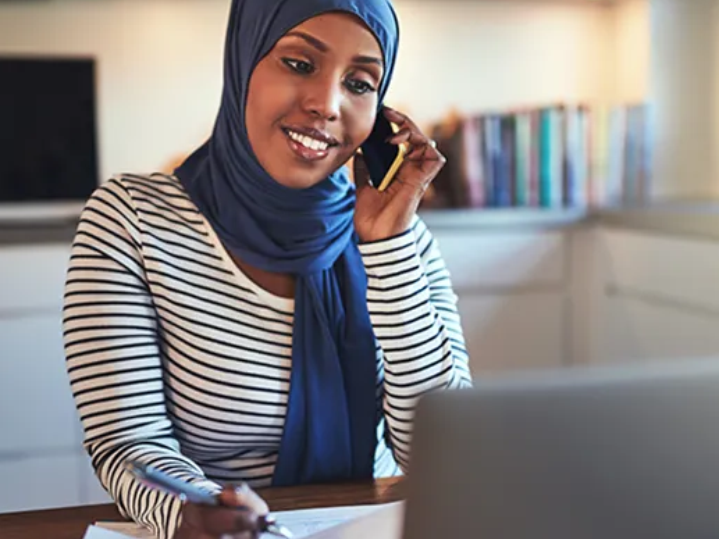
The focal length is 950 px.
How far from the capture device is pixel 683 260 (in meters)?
2.40

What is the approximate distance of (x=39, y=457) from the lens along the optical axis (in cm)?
231

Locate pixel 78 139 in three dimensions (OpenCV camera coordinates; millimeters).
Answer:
(-804, -372, 2674)

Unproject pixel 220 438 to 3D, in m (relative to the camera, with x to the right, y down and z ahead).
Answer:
(-0.15, 0.19, 1.05)

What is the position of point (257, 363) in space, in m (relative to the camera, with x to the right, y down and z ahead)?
(-0.11, 0.11, 1.06)

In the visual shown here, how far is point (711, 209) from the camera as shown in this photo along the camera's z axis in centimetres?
253

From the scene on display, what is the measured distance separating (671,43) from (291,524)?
8.52ft

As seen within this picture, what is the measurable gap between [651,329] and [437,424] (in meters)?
2.26

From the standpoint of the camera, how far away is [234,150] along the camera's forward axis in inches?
43.2

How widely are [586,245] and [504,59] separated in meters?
0.69

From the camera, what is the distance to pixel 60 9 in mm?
2651

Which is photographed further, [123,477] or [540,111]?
[540,111]

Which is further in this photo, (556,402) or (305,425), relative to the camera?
(305,425)

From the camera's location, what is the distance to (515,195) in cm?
281

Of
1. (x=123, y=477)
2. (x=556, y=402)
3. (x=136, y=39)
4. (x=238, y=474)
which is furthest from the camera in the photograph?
(x=136, y=39)

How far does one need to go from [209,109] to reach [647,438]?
2.51m

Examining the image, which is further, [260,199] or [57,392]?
[57,392]

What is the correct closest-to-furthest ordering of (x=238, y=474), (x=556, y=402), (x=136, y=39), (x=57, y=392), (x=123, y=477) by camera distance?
(x=556, y=402) < (x=123, y=477) < (x=238, y=474) < (x=57, y=392) < (x=136, y=39)

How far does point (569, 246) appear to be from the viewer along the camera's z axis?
2.74m

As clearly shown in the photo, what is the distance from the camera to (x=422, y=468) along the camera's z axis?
416 mm

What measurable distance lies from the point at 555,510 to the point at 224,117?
2.60 ft

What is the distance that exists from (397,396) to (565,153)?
1.94 m

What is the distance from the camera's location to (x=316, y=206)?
1.10m
